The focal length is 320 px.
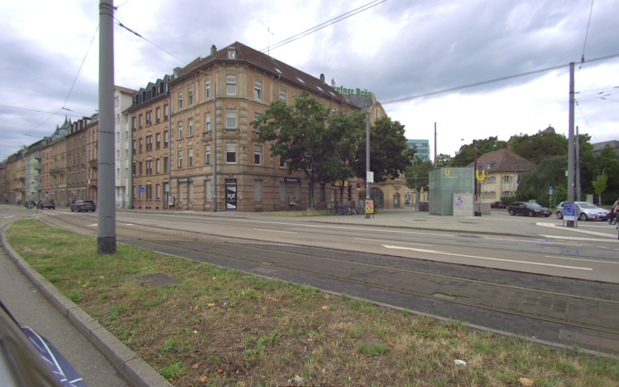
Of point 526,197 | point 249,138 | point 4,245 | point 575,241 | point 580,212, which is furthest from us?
point 526,197

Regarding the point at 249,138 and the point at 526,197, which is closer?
the point at 249,138

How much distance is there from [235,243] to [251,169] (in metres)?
24.0

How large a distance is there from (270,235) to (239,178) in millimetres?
20800

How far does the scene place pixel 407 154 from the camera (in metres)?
43.2

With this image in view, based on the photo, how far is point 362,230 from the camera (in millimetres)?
16253

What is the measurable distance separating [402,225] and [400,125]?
77.1 ft

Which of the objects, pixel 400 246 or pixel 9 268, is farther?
pixel 400 246

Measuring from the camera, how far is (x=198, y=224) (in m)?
19.8

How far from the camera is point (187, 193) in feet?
124

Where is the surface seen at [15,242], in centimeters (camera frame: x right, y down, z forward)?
(-906, 153, 1008)

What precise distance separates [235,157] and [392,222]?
1933cm

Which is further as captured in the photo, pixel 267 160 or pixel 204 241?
pixel 267 160

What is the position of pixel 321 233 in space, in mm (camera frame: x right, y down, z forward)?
(780, 1815, 14704)

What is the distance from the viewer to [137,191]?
46.3 metres

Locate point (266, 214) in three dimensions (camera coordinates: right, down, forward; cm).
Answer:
(-354, 198, 3010)

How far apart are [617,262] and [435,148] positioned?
143ft

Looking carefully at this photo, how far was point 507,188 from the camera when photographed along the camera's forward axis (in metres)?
67.8

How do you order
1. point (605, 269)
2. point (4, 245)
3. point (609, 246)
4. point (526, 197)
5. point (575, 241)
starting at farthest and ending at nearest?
point (526, 197), point (575, 241), point (609, 246), point (4, 245), point (605, 269)

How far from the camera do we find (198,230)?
1560 cm

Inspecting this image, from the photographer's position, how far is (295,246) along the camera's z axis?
33.2 feet

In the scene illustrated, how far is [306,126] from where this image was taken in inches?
1036

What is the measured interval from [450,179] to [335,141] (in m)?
10.9
